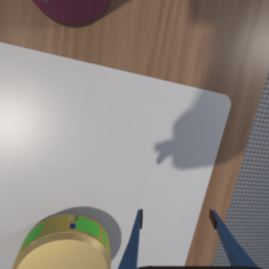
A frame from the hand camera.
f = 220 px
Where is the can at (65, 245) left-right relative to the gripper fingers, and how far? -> left: 0.092 metres
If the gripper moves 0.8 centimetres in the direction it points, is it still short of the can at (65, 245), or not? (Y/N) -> Y
